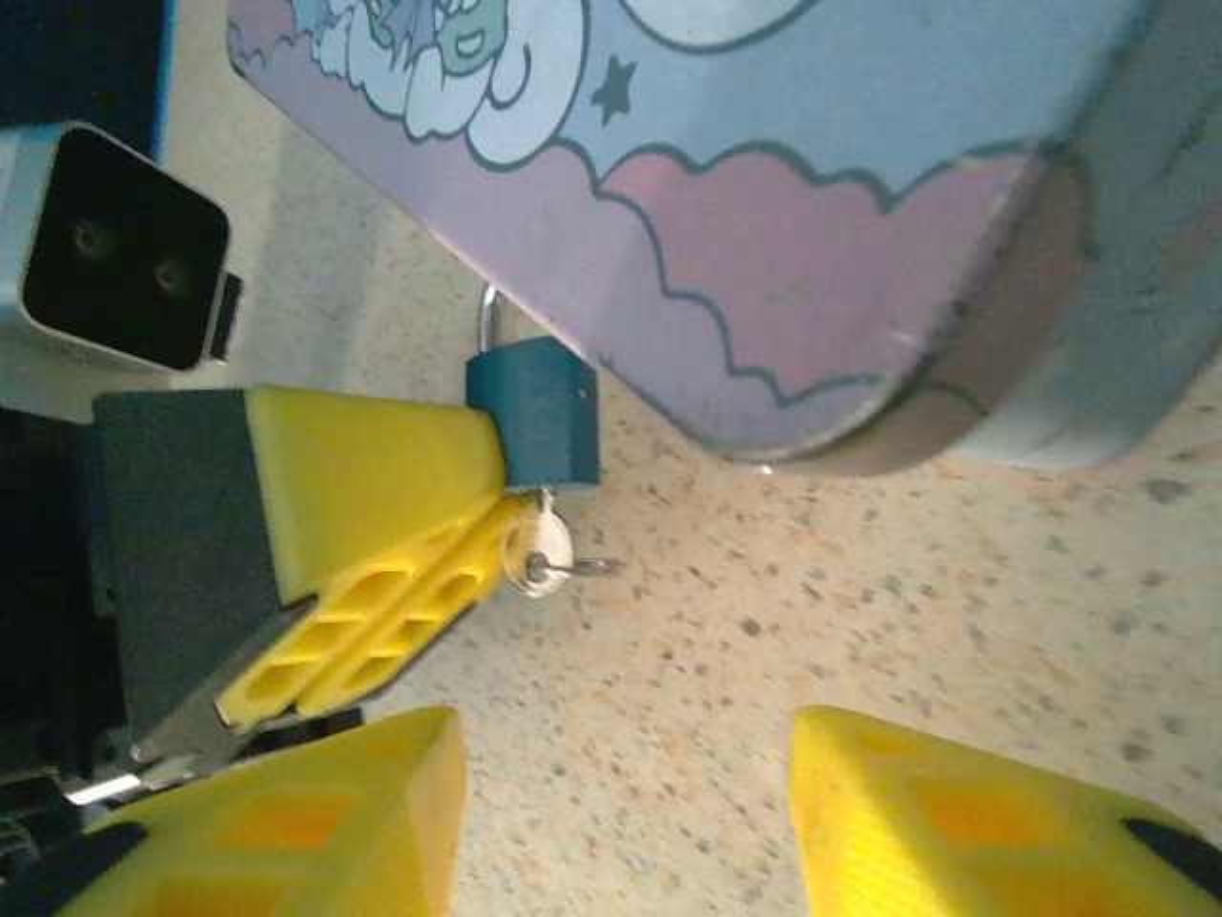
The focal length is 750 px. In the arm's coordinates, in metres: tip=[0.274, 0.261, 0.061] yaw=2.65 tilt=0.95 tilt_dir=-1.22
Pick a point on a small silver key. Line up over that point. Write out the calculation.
Small silver key: pixel (541, 558)
Where the gripper would land: (844, 688)
Error right in the image ≈ -0.028 m
Error up in the image ≈ 0.023 m
Image right, in the arm's axes = (cos(yaw), sin(yaw)) = (cos(2.65), sin(2.65)) = (-0.882, 0.472)
Image up, in the arm's axes = (-sin(yaw), cos(yaw)) = (-0.472, -0.882)
Move = error right * image right + error up * image up = -0.028 * (-0.882, 0.472) + 0.023 * (-0.472, -0.882) = (0.014, -0.034) m
Target = tip + move = (0.274, 0.261) + (0.014, -0.034) = (0.288, 0.227) m
Distance to move = sqrt(0.014^2 + (-0.034)^2) = 0.037 m
Lined up already (within 0.02 m)? 0.037 >= 0.02, so no
